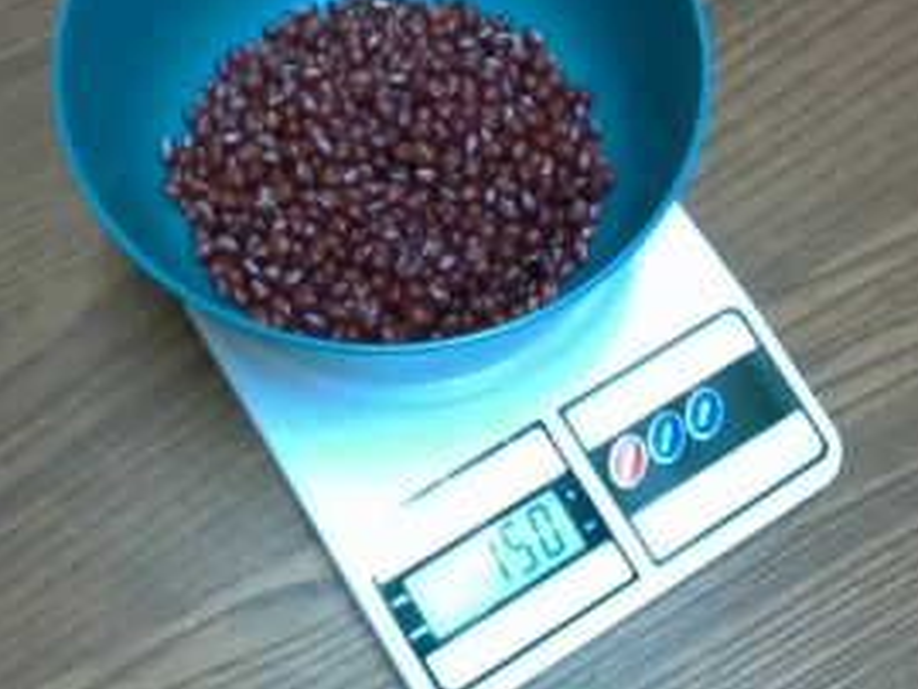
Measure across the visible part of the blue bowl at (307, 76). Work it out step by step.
Physical size ≈ 16.7 cm
Opposite edges: (56, 76), (708, 76)
Size in pixels = 708 − 56 = 652 px
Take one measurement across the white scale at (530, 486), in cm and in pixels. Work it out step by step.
Physical size ≈ 15.2 cm
Opposite edges: (314, 528), (736, 284)
Size in pixels = √((736 − 314)² + (528 − 284)²) = 487 px
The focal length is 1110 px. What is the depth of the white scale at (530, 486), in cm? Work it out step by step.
Distance from the camera = focal length × physical size / size in pixels = 1110 × 15.2 / 487 = 34.6 cm
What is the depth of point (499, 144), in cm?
32.9
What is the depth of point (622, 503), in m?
0.33
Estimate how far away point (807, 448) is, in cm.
34.3
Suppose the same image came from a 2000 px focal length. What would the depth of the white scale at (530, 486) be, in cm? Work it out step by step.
Distance from the camera = focal length × physical size / size in pixels = 2000 × 15.2 / 487 = 62.4 cm
